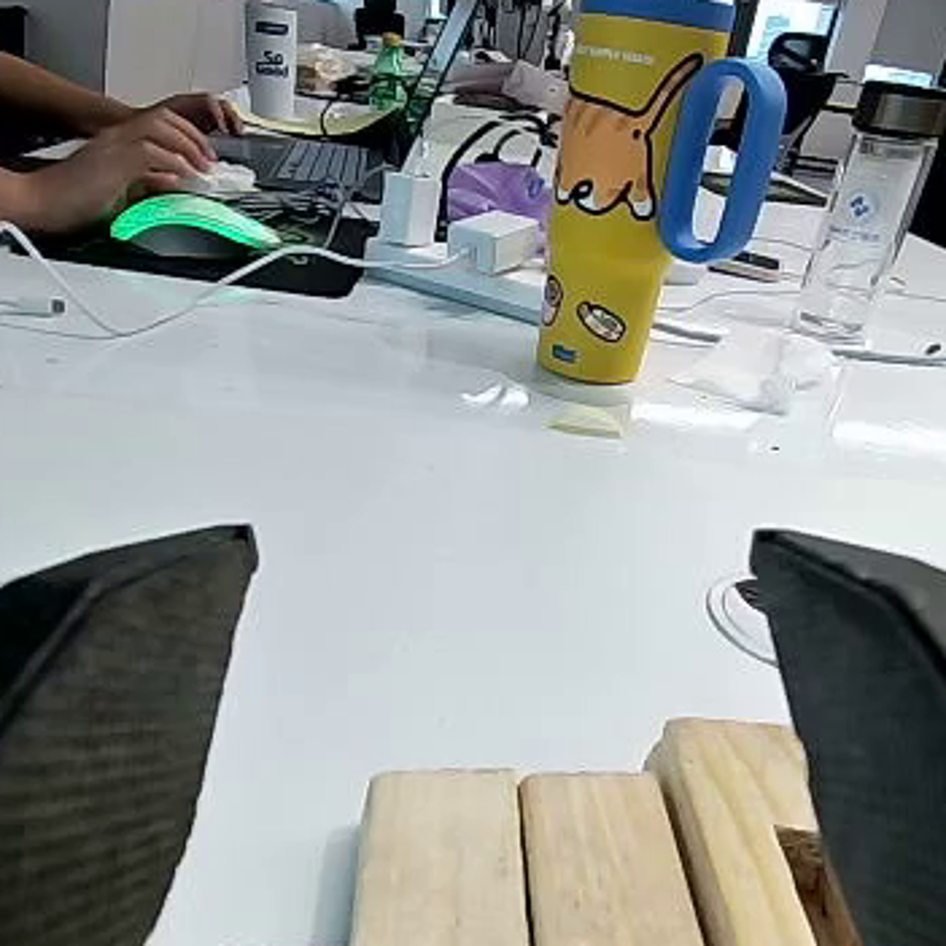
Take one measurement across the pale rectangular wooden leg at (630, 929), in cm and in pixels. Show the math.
Physical size ≈ 3.3 cm
Opposite edges: (535, 938), (696, 924)
Size in pixels = √((696 - 535)² + (938 - 924)²) = 162 px
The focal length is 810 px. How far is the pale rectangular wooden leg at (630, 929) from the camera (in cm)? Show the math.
Distance = focal length × physical size / size in pixels = 810 × 3.3 / 162 = 16.5 cm
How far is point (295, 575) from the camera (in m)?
0.29
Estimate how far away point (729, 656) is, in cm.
28.3
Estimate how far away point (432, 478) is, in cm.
36.7
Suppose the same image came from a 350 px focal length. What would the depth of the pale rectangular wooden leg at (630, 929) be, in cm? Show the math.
Distance = focal length × physical size / size in pixels = 350 × 3.3 / 162 = 7.1 cm
